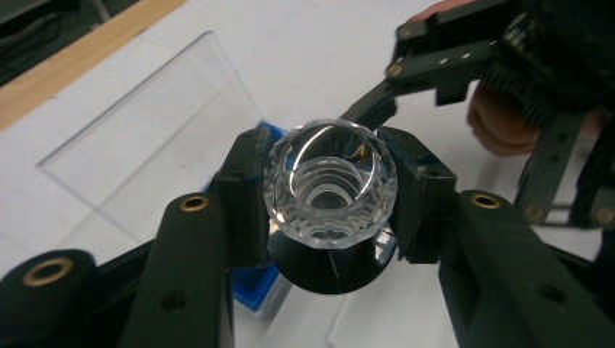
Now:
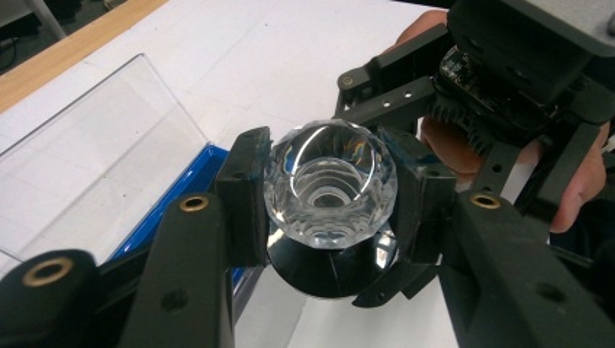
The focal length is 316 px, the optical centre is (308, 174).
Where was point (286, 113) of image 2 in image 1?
[335, 95]
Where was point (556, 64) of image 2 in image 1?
out of view
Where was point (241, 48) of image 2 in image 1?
[289, 28]
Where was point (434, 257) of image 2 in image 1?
on the gripper
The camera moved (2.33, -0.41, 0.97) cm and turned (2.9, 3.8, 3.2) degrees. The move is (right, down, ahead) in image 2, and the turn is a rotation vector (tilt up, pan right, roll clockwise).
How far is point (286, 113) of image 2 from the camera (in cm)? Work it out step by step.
In image 1: (335, 95)
Lens distortion: small
Without the rotation = (335, 95) rotated by (-2.9, -3.8, -3.2) degrees = (310, 111)
Parallax in x = 310 - 286 = 24 px
Pixels from centre = 310 - 308 = 2 px
Depth = (focal length * move right - pixels from centre * move ahead) / parallax = (316 * 2.33 - 2 * 0.97) / 24 = (736.28 - 1.94) / 24 = 734.34 / 24 = 30.6 cm
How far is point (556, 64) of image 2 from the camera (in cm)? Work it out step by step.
In image 1: out of view, so can't triangulate
Depth by eye ≈ 10.1 cm
